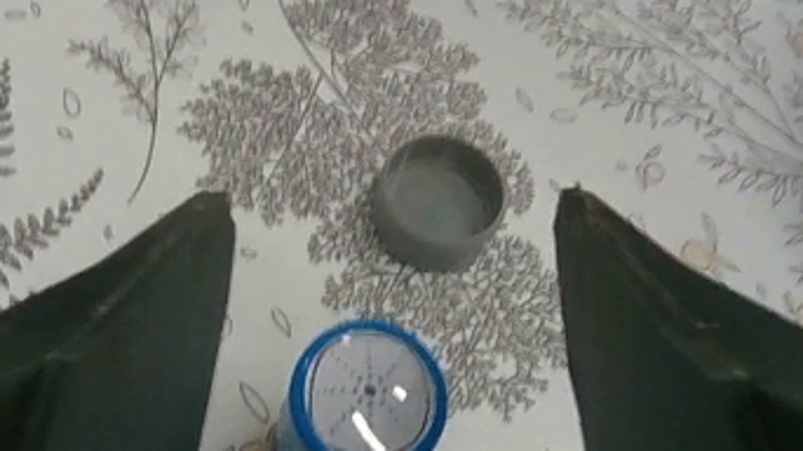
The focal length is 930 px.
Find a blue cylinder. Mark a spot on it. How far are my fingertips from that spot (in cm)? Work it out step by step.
Where the fingertips would meet: pixel (391, 213), depth ~ 14.9 cm
Blue cylinder: pixel (365, 402), depth ~ 15.4 cm
Forward = object depth - fingertip depth = 15.4 - 14.9 = 0.5 cm
Right of the fingertips ~ -0.4 cm
Down from the fingertips ~ 3.2 cm
Straight-line distance = sqrt(forward**2 + right**2 + down**2) = sqrt(0.5**2 + (-0.4)**2 + 3.2**2) = 3.3 cm
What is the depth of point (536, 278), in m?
0.24
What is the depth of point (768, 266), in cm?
25.3
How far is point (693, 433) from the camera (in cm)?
7.8
